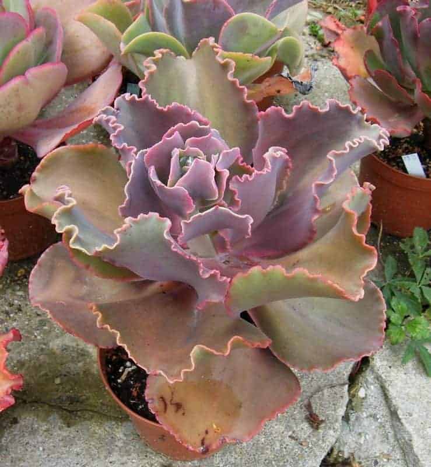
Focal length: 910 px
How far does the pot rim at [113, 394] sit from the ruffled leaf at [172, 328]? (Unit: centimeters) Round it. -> 15 cm
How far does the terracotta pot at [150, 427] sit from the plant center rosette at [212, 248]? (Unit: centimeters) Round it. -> 19 cm
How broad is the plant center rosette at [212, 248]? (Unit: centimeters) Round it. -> 29 cm
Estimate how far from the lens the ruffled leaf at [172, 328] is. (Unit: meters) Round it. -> 0.69 m
